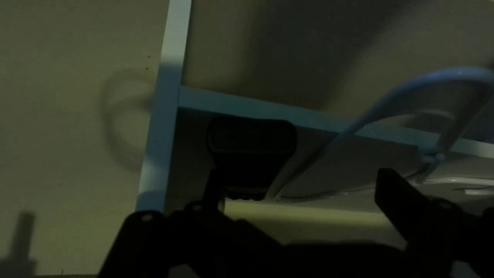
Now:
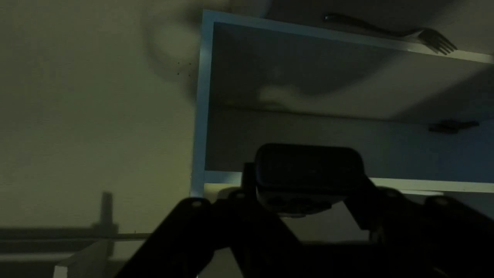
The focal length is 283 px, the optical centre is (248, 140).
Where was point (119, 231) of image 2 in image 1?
[38, 271]
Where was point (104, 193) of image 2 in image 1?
[23, 213]
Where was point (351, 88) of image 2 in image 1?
[361, 75]
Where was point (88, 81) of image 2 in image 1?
[26, 64]
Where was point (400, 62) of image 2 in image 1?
[436, 18]
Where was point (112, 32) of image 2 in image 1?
[68, 11]
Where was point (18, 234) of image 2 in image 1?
out of view
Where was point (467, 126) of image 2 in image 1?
hidden
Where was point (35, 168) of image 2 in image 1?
out of view
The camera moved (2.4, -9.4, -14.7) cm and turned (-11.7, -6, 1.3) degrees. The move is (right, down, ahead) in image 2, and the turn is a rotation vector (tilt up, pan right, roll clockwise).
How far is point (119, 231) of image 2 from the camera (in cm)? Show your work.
Same point in image 1: (38, 271)
Lens distortion: small
Corrected for the turn = (38, 271) rotated by (11.7, 6, -1.3) degrees = (95, 204)
Parallax in y = 204 - 231 = -27 px
Pixels from centre = 204 - 140 = 64 px
Depth = (focal length * move down - pixels from centre * move ahead) / parallax = (283 * (-9.4) - 64 * (-14.7)) / (-27) = (-2660.2 - (-940.8)) / (-27) = -1719.4 / (-27) = 63.7 cm
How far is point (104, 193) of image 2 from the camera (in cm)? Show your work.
Same point in image 1: (23, 213)
Lens distortion: small
Corrected for the turn = (23, 213) rotated by (11.7, 6, -1.3) degrees = (75, 155)
Parallax in y = 155 - 193 = -38 px
Pixels from centre = 155 - 140 = 15 px
Depth = (focal length * move down - pixels from centre * move ahead) / parallax = (283 * (-9.4) - 15 * (-14.7)) / (-38) = (-2660.2 - (-220.5)) / (-38) = -2439.7 / (-38) = 64.2 cm
